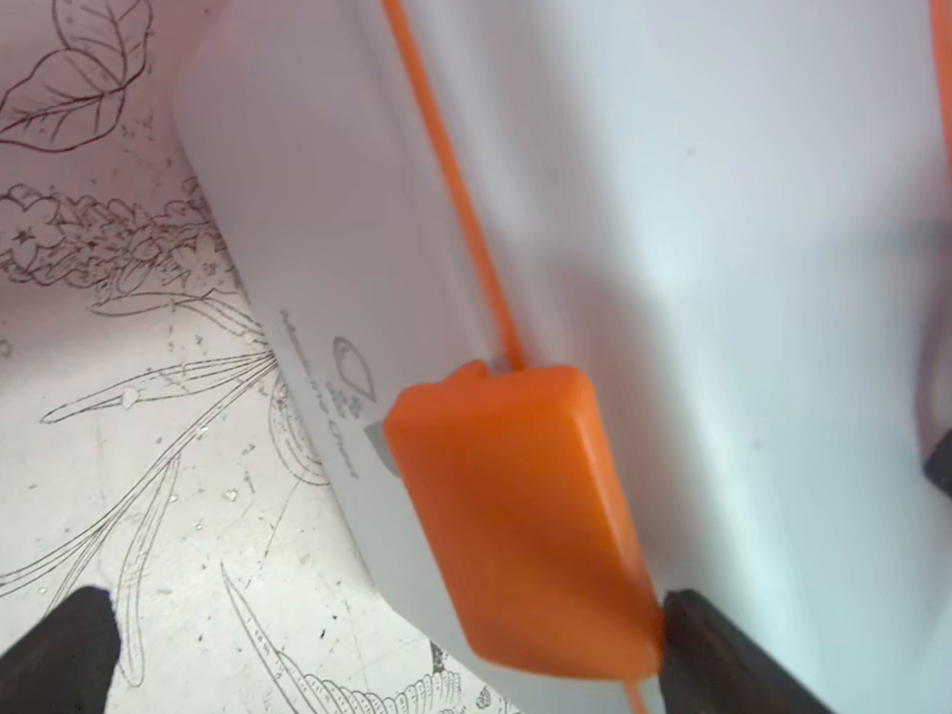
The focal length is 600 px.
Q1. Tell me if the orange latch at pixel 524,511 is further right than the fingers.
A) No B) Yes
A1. B

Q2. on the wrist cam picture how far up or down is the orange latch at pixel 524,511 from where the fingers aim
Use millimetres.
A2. Up: 19 mm.

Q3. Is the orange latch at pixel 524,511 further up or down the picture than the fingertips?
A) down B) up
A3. B

